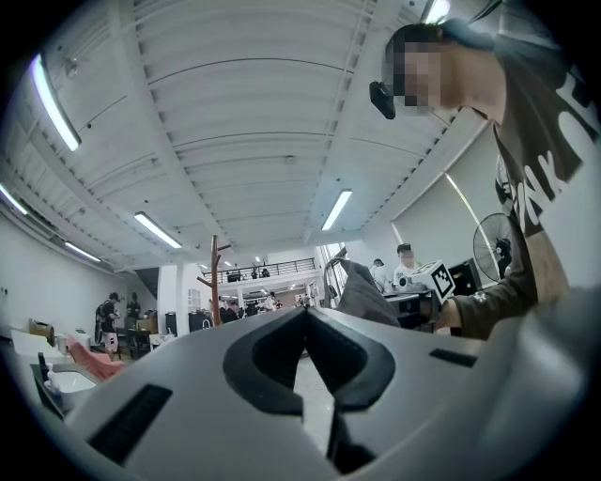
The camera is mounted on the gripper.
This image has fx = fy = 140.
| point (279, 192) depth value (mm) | 2219 |
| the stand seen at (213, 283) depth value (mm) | 674 |
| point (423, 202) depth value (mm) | 2433 |
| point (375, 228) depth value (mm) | 3818 |
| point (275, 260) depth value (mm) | 5153 |
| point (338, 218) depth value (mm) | 3448 |
